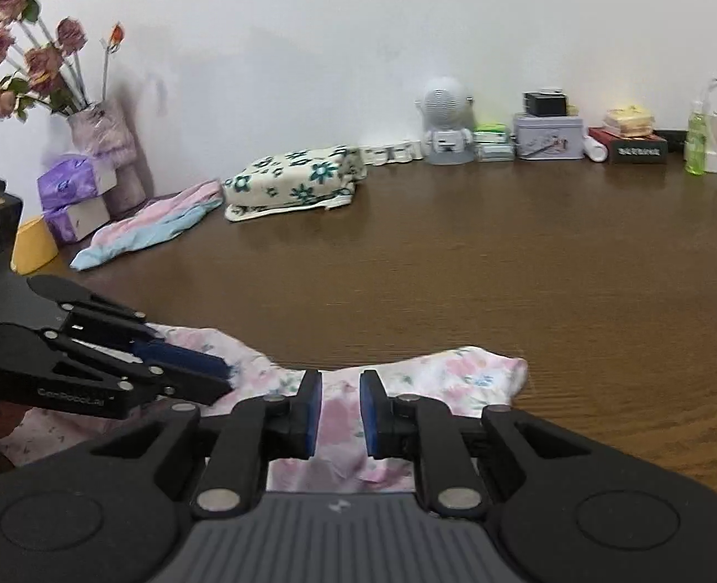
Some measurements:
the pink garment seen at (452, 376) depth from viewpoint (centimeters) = 19.4
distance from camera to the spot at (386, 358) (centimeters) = 24.9
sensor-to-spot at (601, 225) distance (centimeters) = 34.5
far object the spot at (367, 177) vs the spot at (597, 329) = spot at (367, 177)
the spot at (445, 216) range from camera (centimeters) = 42.2
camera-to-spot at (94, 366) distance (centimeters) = 17.6
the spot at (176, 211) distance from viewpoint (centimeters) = 57.2
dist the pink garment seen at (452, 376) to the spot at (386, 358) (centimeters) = 6.2
